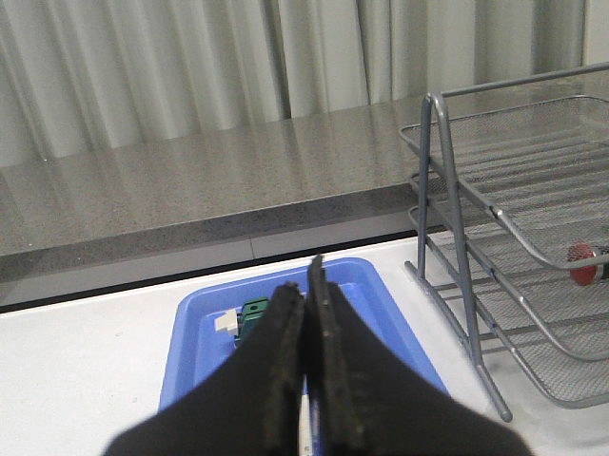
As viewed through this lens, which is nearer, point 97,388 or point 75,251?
point 97,388

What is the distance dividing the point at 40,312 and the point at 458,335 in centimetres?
59.7

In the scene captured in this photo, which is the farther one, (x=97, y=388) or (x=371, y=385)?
(x=97, y=388)

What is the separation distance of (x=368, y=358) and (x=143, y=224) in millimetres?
678

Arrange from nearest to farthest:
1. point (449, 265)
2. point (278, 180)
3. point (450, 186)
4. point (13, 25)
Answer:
1. point (450, 186)
2. point (449, 265)
3. point (278, 180)
4. point (13, 25)

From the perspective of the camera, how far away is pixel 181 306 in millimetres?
603

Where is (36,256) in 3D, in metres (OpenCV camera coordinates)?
(-0.393, 0.073, 0.689)

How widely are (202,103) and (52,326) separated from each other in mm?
712

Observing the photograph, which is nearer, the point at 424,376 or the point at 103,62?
the point at 424,376

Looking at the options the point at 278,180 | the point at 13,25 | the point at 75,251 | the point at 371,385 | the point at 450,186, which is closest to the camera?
the point at 371,385

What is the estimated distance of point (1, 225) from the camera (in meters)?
0.81

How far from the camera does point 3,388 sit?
55.6 cm

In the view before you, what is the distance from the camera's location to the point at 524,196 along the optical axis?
0.52m

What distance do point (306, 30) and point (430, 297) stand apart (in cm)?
81.5

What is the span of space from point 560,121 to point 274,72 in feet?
2.43

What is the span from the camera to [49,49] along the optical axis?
113.2cm

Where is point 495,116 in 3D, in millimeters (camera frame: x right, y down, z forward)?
(255, -122, 631)

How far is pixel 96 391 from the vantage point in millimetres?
526

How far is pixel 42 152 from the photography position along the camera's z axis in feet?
4.04

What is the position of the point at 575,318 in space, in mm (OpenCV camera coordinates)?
(282, 117, 492)

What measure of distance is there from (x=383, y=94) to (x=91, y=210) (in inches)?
30.60

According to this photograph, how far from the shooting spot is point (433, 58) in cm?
123.2

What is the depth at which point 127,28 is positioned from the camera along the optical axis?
112.2 cm
